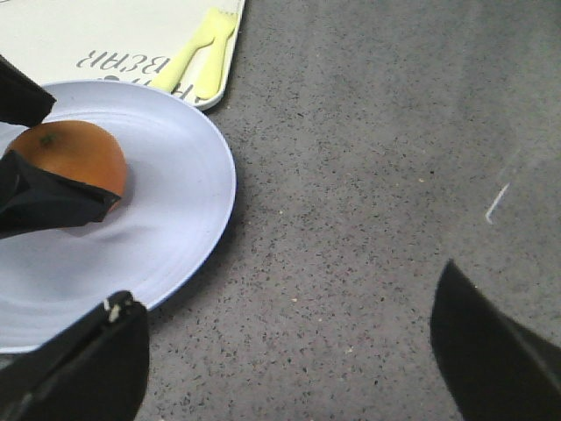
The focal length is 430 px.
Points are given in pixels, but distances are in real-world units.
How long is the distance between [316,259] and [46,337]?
0.563 ft

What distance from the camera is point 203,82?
1.321 ft

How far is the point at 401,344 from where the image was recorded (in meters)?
0.267

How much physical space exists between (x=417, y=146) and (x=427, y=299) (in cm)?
14.9

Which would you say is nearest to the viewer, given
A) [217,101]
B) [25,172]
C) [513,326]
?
[513,326]

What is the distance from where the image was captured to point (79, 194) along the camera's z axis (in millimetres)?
228

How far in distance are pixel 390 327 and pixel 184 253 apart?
0.461ft

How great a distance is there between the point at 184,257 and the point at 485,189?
245mm

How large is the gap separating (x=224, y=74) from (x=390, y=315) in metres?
0.260

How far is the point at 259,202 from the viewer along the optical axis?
0.330m

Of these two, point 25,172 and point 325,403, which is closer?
point 25,172

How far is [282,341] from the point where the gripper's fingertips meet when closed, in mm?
156

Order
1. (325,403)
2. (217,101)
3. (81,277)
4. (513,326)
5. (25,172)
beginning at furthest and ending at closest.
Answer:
(217,101) > (81,277) > (325,403) > (25,172) > (513,326)

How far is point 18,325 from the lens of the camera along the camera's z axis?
25.8cm

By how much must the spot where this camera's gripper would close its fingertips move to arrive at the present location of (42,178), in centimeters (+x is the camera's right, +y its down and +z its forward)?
(-11.7, -4.3, 9.4)

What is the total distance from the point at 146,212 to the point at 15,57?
0.233m

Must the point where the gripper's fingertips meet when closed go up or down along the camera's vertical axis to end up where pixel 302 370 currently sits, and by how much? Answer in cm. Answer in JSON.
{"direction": "down", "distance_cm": 6.7}

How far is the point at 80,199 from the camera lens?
0.741 ft

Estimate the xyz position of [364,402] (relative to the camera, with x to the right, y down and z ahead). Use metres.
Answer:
(0.049, 0.114, 0.245)

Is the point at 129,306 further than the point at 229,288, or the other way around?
the point at 229,288

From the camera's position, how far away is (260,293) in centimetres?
28.2

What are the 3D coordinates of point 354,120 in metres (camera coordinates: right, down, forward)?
(0.070, -0.073, 0.396)

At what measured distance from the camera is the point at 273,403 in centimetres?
24.1

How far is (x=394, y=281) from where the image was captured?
0.294 metres

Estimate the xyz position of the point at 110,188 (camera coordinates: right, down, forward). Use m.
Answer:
(-0.107, -0.008, 0.279)

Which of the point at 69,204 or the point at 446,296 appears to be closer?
the point at 446,296

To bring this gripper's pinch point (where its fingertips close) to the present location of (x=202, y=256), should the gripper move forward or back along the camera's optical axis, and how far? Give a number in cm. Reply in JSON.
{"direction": "forward", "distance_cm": 14.3}
